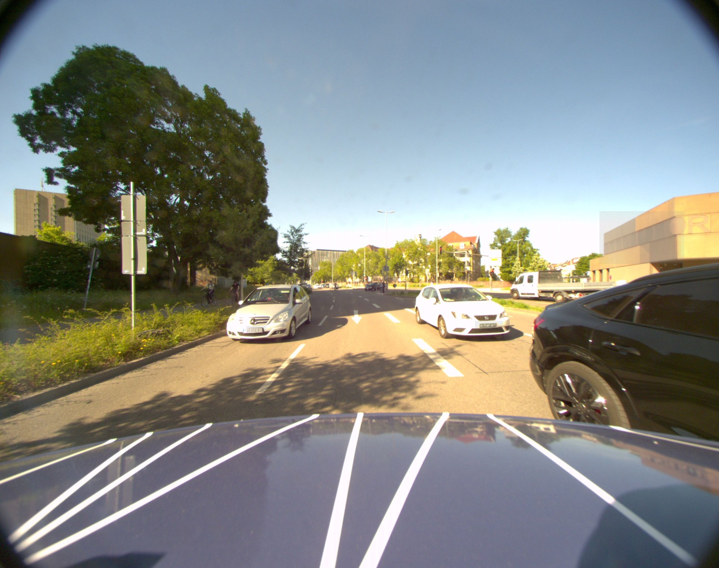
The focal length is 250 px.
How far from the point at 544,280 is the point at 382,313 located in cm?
1262

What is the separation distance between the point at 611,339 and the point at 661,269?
31385 millimetres

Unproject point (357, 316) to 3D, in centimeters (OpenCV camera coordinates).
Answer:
(-18, 149, 1267)

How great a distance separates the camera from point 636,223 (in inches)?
968

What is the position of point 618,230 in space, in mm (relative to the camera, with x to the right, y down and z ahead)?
(29132, -6359, 28542)

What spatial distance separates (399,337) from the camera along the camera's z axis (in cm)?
782

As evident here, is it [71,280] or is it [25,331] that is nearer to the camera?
[25,331]

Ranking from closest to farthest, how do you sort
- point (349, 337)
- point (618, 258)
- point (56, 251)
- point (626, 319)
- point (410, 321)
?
point (626, 319) < point (349, 337) < point (410, 321) < point (56, 251) < point (618, 258)

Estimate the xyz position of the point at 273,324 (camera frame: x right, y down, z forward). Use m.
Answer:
(-2.35, 1.01, 6.79)

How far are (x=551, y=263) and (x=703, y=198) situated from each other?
16.2 metres

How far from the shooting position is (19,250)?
18415 mm

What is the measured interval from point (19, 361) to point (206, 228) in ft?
53.5

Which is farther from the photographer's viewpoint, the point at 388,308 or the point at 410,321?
the point at 388,308

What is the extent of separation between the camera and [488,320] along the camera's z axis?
20.0ft

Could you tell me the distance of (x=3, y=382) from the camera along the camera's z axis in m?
3.48

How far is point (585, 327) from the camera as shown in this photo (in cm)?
229

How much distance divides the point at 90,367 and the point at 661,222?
34120mm

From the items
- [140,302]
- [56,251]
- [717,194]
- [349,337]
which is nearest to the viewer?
[349,337]

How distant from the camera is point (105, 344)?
17.9 feet

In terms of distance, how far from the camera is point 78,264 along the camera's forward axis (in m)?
20.7

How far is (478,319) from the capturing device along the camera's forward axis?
6.11m

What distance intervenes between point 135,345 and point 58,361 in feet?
5.12

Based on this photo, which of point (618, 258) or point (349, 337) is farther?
point (618, 258)
